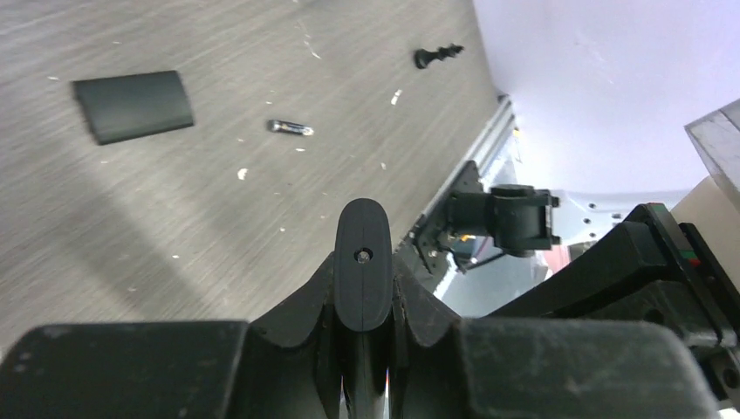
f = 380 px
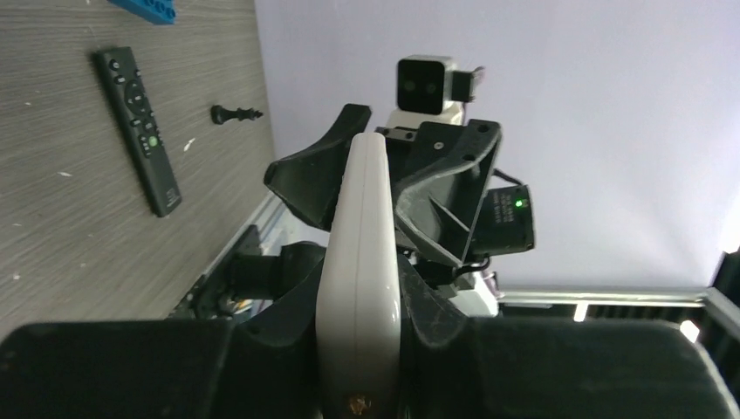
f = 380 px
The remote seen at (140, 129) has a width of thirty-two millimetres.
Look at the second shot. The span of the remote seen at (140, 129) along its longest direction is one hundred fifty millimetres.
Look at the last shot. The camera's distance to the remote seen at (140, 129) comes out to three hundred thirty-two millimetres.
